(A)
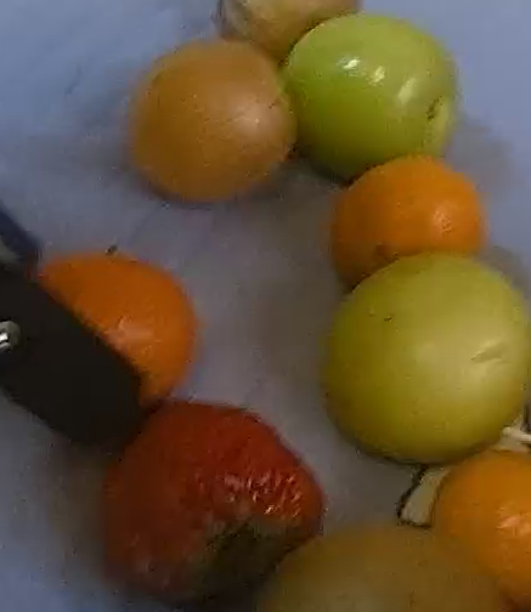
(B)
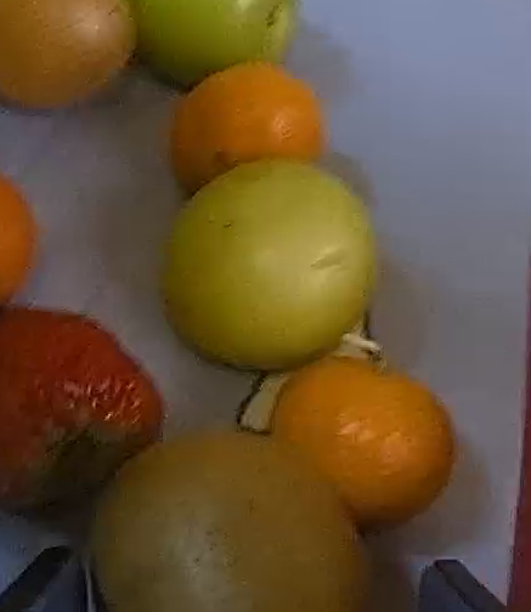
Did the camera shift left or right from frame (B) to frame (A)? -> left
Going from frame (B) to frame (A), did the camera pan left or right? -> left
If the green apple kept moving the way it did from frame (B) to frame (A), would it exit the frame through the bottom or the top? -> the bottom
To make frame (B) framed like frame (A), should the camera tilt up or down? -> up
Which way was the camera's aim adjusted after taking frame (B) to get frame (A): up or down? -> up
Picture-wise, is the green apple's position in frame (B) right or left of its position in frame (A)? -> left
